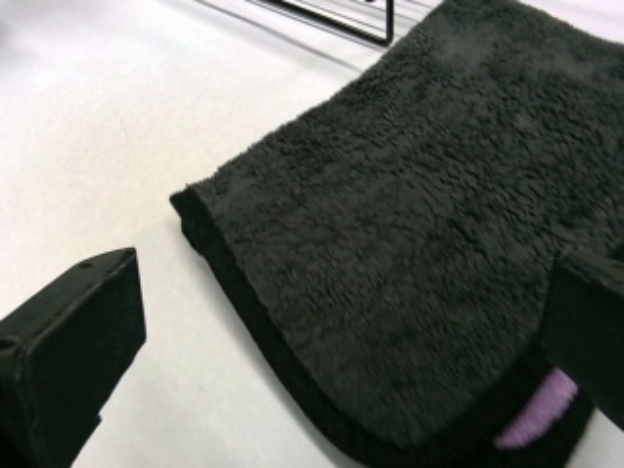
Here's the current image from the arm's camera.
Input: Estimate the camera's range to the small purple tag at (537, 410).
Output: About 12 cm
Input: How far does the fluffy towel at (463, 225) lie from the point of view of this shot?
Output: About 15 cm
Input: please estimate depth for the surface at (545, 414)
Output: About 12 cm
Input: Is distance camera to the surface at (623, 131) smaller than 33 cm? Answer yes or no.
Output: Yes
